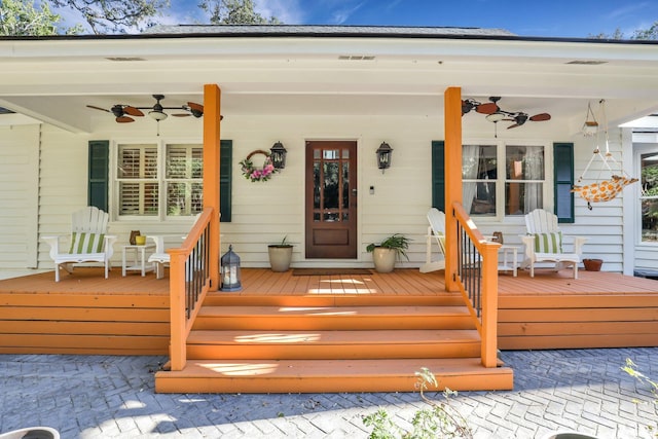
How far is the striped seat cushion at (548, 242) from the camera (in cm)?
458.6
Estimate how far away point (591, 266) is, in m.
5.164
